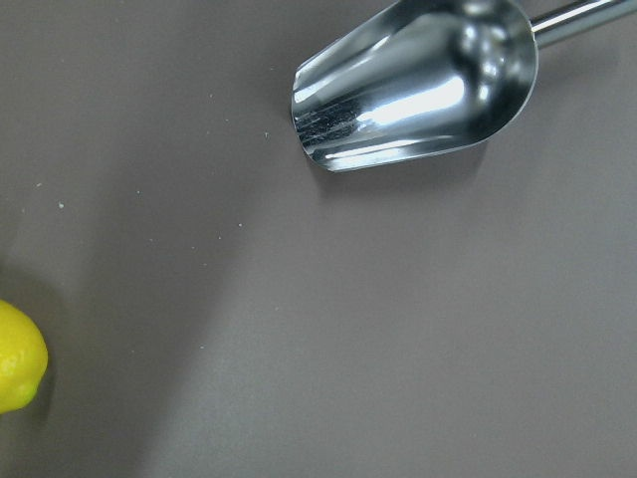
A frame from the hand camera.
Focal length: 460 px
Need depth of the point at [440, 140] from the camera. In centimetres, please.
Around 28.1 cm.

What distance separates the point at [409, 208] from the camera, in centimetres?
Around 31.0 cm.

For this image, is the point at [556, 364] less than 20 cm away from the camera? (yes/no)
No.

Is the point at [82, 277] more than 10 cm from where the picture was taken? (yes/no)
Yes.

